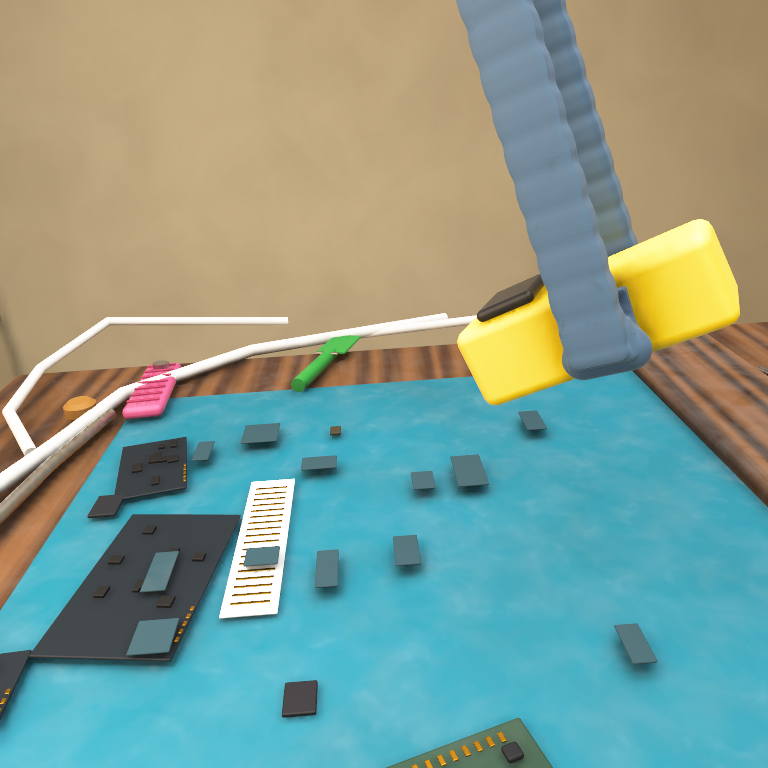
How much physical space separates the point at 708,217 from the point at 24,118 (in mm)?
2336

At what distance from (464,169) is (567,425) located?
65.41 inches

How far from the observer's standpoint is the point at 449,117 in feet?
7.481

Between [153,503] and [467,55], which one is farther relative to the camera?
[467,55]

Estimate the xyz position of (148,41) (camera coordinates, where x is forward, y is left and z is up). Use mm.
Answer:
(2149, 733, 1066)

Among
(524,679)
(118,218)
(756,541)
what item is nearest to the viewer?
(524,679)

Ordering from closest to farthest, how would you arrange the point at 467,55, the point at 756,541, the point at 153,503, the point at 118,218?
the point at 756,541 < the point at 153,503 < the point at 467,55 < the point at 118,218

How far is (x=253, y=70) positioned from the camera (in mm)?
2196

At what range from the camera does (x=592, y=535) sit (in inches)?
26.47

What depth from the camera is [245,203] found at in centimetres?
235.8

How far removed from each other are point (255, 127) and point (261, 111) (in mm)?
54

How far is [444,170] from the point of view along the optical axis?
2347 millimetres

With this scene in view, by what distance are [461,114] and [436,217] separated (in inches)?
13.49

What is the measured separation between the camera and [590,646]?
543 millimetres

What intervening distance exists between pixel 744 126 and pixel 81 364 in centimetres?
248.4

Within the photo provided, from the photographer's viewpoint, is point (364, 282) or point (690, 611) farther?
point (364, 282)

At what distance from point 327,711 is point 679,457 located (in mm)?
506

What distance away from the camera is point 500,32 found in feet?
1.127

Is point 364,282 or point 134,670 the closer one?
point 134,670

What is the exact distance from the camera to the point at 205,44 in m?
2.160

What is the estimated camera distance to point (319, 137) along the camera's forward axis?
228.5cm

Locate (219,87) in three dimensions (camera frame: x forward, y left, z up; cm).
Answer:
(221.1, 52.7, 94.9)

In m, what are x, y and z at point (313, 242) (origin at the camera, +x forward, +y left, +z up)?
(2.422, 0.247, 0.496)
